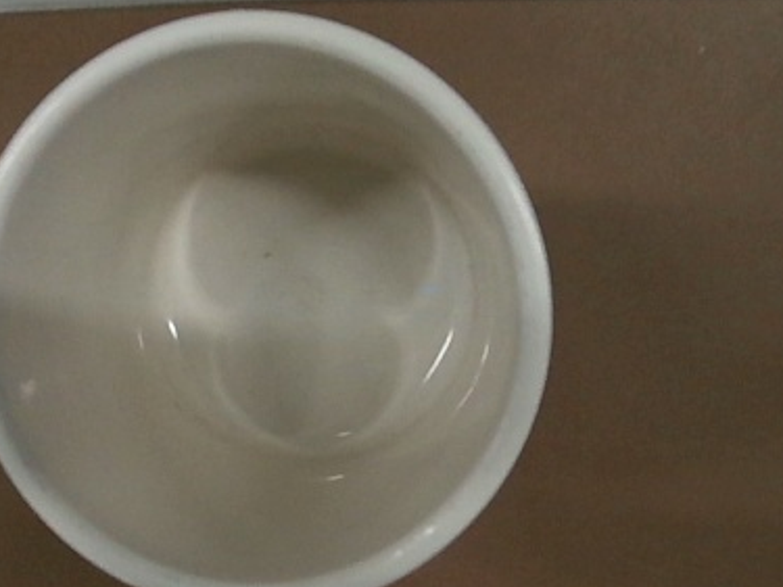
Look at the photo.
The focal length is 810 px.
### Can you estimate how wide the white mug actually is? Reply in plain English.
10.0 centimetres or so.

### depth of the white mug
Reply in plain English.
The white mug sits about 21.3 centimetres away.

